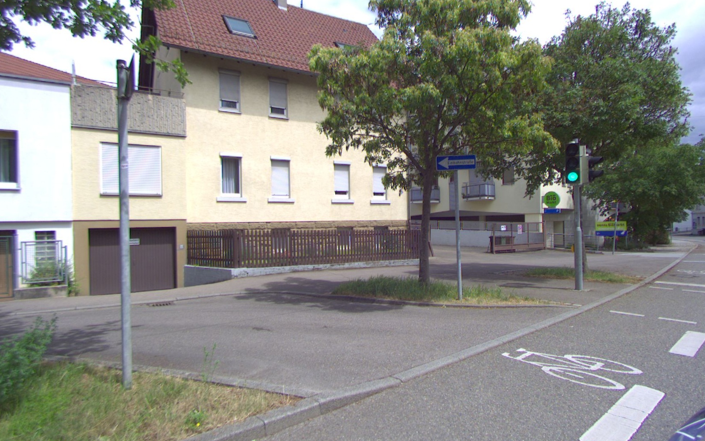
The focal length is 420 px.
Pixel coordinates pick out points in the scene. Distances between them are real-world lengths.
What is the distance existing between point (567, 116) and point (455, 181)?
22.7m

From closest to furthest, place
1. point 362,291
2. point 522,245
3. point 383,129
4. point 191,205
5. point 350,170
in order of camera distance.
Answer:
1. point 383,129
2. point 362,291
3. point 191,205
4. point 350,170
5. point 522,245

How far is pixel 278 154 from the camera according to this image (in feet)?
54.2

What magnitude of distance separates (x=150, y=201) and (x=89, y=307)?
212 inches

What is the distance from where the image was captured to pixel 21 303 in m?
9.16

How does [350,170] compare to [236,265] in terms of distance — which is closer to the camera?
[236,265]

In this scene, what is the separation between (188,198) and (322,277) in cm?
598

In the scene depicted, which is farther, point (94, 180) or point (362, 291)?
point (94, 180)

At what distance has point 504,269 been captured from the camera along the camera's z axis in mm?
14213

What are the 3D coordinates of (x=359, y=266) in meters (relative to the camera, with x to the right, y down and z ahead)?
(0.23, 1.57, 14.91)

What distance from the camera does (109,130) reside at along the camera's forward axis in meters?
13.1

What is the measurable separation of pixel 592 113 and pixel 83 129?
566 inches

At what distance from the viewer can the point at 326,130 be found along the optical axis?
9720mm

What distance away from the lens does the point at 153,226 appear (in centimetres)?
1396

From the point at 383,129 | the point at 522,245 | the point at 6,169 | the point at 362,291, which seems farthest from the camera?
the point at 522,245

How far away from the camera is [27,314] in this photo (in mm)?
8387

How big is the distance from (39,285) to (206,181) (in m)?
5.76

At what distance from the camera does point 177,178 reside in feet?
46.5

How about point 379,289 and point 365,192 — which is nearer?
point 379,289

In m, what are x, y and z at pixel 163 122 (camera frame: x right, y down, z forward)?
(-6.22, -3.10, 13.93)

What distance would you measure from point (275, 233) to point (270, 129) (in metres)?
4.84

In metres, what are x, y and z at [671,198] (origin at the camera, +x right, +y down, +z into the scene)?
(21.48, -1.43, 28.67)

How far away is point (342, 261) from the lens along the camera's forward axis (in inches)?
579
